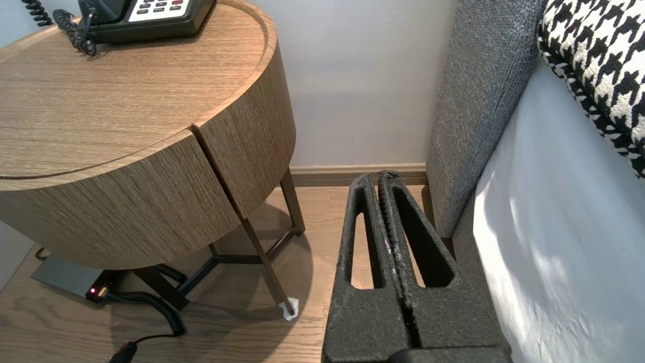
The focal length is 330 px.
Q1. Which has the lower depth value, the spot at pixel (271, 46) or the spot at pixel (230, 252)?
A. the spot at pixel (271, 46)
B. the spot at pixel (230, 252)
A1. A.

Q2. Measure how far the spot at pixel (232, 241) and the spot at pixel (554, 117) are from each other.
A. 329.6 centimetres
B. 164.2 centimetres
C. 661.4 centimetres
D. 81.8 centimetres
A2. D.

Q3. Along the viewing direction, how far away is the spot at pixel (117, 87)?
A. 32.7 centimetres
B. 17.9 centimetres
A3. A.

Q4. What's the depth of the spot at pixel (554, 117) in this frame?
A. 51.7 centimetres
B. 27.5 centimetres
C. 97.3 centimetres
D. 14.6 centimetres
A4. B.

